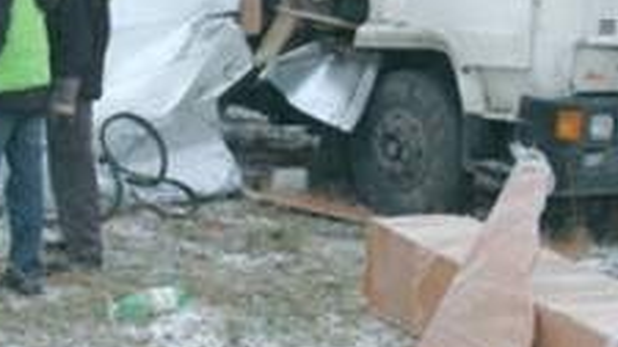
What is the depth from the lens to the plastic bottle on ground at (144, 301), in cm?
567.2
